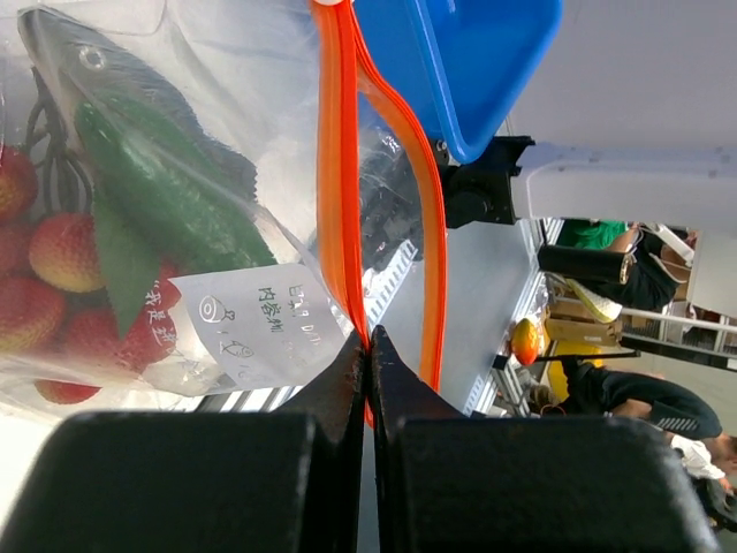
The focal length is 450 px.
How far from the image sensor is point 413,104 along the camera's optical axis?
395 mm

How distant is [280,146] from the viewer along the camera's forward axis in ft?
1.287

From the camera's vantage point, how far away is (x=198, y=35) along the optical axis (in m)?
0.317

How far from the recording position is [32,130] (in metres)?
0.230

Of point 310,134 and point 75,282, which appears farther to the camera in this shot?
point 310,134

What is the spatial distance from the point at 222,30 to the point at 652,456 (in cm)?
37.9

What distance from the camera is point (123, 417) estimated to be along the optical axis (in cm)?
3.4

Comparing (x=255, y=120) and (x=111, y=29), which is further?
(x=255, y=120)

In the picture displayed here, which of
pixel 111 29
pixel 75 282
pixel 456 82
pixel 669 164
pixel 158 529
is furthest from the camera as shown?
pixel 456 82

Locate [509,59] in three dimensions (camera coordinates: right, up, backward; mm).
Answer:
(153, 233, -493)

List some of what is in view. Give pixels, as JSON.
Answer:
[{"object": "green pepper", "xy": [162, 190]}]

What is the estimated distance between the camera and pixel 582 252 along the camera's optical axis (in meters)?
0.945

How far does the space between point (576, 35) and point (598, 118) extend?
0.447 ft

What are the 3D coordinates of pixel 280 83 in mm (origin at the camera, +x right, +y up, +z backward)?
(-76, 160, -382)

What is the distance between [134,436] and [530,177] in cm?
42.5

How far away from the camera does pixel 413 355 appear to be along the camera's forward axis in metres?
0.614

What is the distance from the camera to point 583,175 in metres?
0.393

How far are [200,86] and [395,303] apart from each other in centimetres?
32.9
